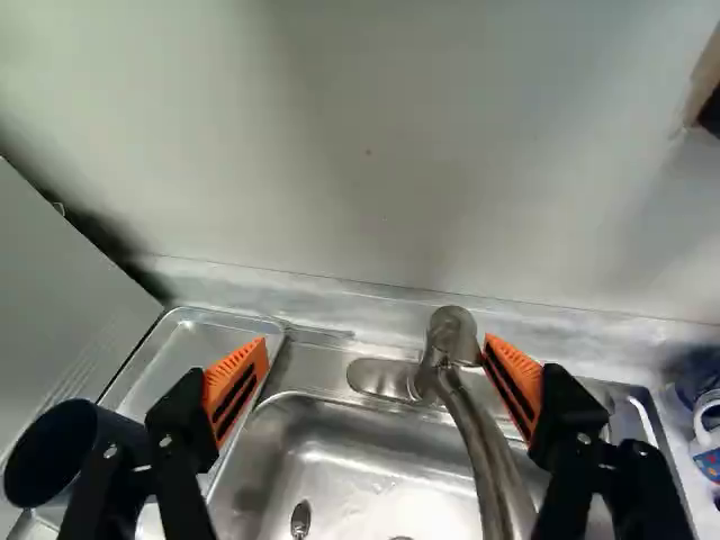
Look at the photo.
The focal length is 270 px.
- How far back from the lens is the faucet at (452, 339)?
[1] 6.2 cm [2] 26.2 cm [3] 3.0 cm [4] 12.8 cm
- [2]
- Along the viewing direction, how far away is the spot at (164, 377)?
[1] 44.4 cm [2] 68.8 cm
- [1]
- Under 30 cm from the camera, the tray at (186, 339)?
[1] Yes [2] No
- [2]
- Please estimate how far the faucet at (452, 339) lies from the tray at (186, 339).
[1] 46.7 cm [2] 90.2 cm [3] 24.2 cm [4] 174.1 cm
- [1]
